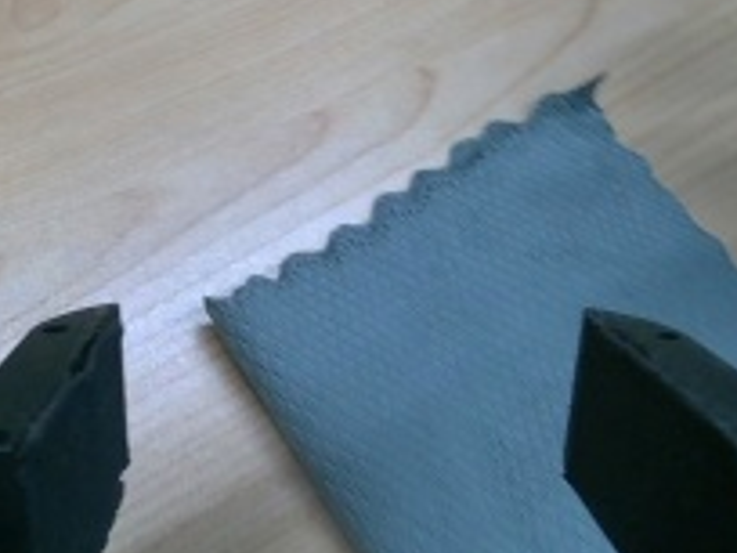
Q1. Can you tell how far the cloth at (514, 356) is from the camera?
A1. The cloth at (514, 356) sits about 17.3 centimetres away.

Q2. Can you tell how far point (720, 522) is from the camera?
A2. Point (720, 522) sits about 7.3 centimetres away.

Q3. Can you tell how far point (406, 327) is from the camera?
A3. Point (406, 327) sits about 16.8 centimetres away.

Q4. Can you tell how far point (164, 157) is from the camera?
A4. Point (164, 157) sits about 17.1 centimetres away.

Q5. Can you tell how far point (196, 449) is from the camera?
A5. Point (196, 449) sits about 14.2 centimetres away.

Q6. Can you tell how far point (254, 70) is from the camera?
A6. Point (254, 70) sits about 19.0 centimetres away.

